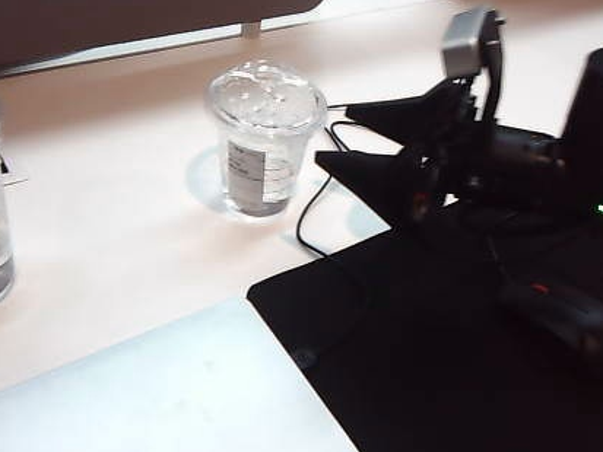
camera to point (465,449) distance pls
[cm]
Answer:
Approximately 44.0cm.
the depth at point (513,113)? [cm]
Answer:
75.9cm, roughly.
Give an estimate of the distance between point (212,137) and point (513,113). [cm]
Answer:
34.7cm
How far does point (590,426) lie from the point of view of this shot? [cm]
Answer:
Looks like 46.7cm.
Estimate the true distance between point (590,426) and point (364,365). [cm]
Answer:
Looks like 16.6cm.
depth from camera for point (364,365)
[cm]
Answer:
Maybe 47.7cm.
How far does point (465,449) sit from point (504,223)? [cm]
Answer:
That's roughly 18.6cm.
